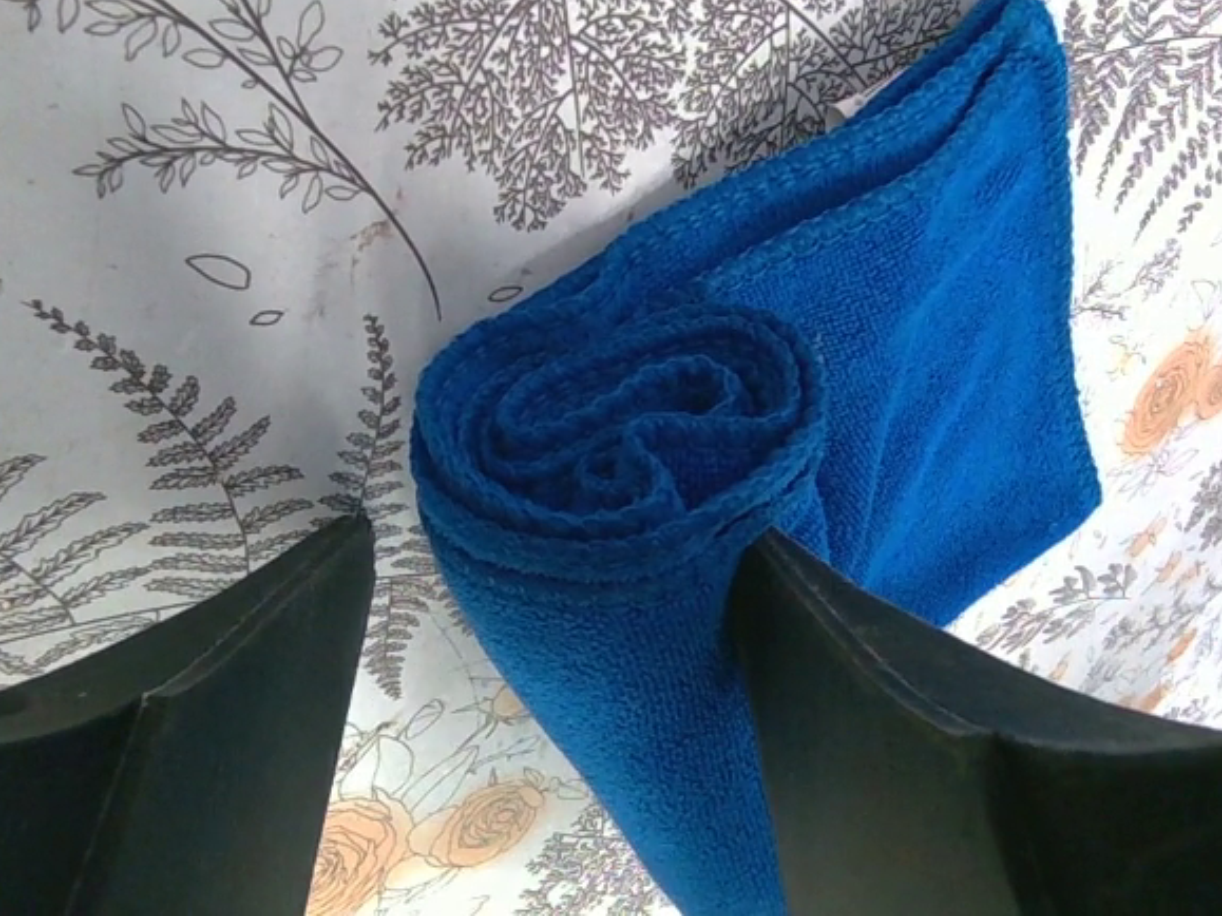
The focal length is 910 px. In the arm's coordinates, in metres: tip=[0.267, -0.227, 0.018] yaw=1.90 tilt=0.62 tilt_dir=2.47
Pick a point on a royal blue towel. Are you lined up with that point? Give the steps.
Royal blue towel: pixel (931, 304)
Where the gripper would land, going straight down: (547, 537)
Error right in the image ~ 0.094 m
Error up in the image ~ 0.019 m
Image right, in the arm's axes = (cos(yaw), sin(yaw)) = (cos(1.90), sin(1.90)) = (-0.323, 0.946)
Image up, in the arm's axes = (-sin(yaw), cos(yaw)) = (-0.946, -0.323)
Move = error right * image right + error up * image up = 0.094 * (-0.323, 0.946) + 0.019 * (-0.946, -0.323) = (-0.048, 0.083) m
New position = tip + move = (0.267, -0.227) + (-0.048, 0.083) = (0.219, -0.144) m
Distance to move = sqrt((-0.048)**2 + 0.083**2) = 0.096 m
Lined up (within 0.02 m)? 0.096 >= 0.02, so no
